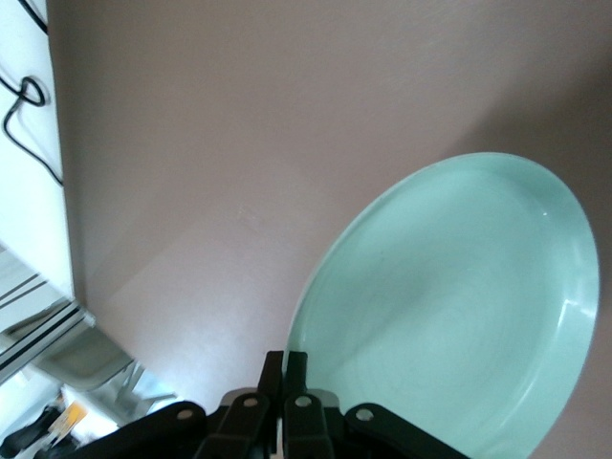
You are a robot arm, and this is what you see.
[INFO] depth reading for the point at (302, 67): 264 mm.
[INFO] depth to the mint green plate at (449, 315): 192 mm.
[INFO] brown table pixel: (238, 143)
